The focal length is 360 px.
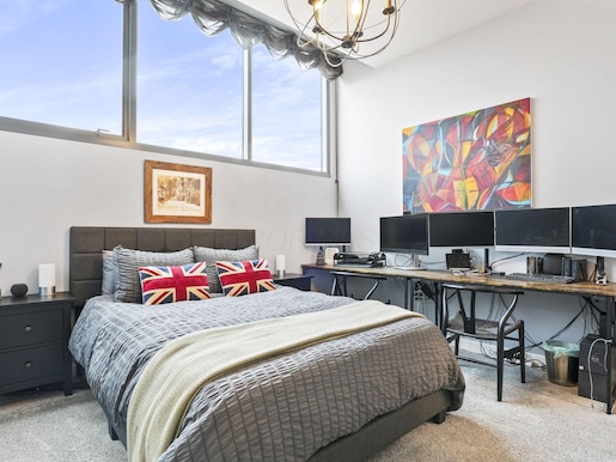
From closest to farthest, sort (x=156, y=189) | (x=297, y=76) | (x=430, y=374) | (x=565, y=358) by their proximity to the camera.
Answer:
(x=430, y=374) → (x=565, y=358) → (x=156, y=189) → (x=297, y=76)

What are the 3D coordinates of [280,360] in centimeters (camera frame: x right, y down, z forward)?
(-11, 53, 147)

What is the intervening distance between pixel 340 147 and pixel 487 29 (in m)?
2.09

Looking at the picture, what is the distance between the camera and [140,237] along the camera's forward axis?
10.6ft

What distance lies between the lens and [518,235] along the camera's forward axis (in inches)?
127

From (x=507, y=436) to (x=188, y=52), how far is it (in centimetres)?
421

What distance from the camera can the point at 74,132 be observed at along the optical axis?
2972 mm

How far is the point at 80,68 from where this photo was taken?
3065 mm

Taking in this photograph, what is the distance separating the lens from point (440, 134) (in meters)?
3.91

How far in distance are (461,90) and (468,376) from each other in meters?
2.77

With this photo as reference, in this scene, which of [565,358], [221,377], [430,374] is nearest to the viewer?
[221,377]

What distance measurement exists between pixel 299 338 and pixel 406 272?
2207 mm

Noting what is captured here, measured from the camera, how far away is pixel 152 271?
2.69m

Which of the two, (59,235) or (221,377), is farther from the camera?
(59,235)

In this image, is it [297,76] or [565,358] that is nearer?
[565,358]

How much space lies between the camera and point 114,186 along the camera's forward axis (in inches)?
124

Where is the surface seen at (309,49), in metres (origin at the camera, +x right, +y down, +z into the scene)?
(0.01, -2.19, 4.45)

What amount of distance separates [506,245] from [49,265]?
148 inches

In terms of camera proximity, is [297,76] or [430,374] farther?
[297,76]

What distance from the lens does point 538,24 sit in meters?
3.31

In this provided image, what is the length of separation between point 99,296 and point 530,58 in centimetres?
424

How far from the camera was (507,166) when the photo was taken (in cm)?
345

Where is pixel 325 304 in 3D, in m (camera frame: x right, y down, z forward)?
(0.12, 0.50, 2.43)
